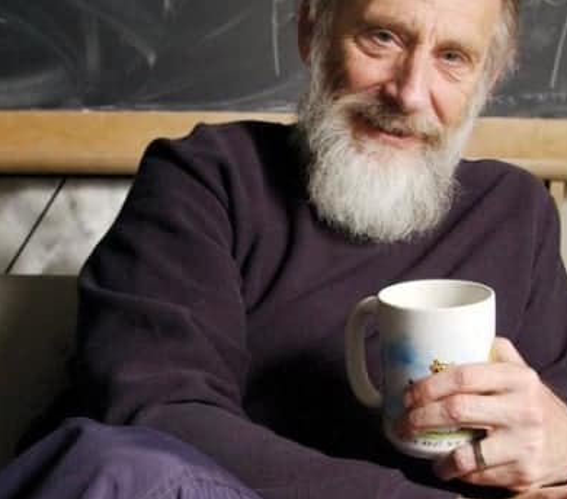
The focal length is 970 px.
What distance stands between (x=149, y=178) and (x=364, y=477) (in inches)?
18.1

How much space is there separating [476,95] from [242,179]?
0.33 meters

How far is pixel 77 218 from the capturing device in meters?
1.71

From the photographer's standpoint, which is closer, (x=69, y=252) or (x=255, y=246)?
(x=255, y=246)

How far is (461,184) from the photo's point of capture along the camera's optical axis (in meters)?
1.25

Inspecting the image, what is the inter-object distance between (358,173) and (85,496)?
23.2 inches

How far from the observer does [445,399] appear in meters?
0.82

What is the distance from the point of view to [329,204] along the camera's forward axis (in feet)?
3.69

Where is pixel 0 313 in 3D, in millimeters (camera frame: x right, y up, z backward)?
(-371, -84, -1281)

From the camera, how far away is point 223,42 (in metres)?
1.73

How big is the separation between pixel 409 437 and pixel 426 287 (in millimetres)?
152

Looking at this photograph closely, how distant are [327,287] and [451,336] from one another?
33 centimetres

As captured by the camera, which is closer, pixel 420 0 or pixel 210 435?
pixel 210 435

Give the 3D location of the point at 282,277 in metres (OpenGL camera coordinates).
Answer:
(0.00, -0.03, -1.12)

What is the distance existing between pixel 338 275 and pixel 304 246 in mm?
52

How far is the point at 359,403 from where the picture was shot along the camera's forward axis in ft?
3.59

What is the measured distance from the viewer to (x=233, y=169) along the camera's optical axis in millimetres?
1122

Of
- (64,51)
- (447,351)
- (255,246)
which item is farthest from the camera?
(64,51)

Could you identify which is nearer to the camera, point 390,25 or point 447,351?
point 447,351

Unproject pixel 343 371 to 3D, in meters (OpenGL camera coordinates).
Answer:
(0.07, -0.14, -1.11)

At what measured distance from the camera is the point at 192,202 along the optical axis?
42.5 inches

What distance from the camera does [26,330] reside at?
4.18 feet

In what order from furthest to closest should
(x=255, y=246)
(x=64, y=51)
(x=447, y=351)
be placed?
(x=64, y=51)
(x=255, y=246)
(x=447, y=351)
